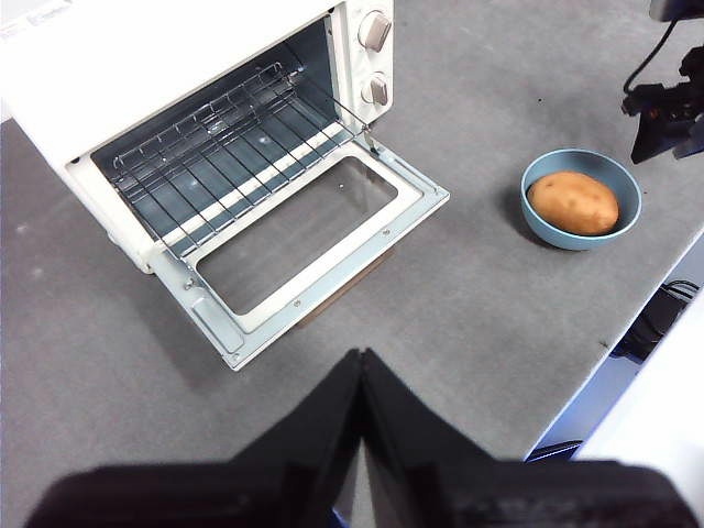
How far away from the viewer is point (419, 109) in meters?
0.68

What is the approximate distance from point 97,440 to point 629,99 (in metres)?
0.64

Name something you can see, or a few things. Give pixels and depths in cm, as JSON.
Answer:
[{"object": "bowl", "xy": [582, 198], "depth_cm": 52.2}, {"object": "open oven", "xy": [221, 144], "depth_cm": 61.3}]

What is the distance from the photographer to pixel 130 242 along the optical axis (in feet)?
1.61

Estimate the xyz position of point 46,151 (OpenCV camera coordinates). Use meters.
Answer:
(-0.242, -0.088, 0.387)

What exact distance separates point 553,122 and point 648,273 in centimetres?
23.4

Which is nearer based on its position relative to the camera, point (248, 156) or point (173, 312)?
point (173, 312)

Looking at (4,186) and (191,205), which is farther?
(4,186)

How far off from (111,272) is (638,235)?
0.60 metres

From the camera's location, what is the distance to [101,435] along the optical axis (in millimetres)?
480

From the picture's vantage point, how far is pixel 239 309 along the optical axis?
0.54 meters

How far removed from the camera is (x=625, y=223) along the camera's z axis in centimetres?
51.6

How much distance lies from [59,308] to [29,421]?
12.3 centimetres

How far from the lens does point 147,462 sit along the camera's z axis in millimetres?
466

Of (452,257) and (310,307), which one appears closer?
(310,307)

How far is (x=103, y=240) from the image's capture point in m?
0.59

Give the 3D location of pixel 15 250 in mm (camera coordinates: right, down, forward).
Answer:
(-407, -17, 593)

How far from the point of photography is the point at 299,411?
9.5 cm
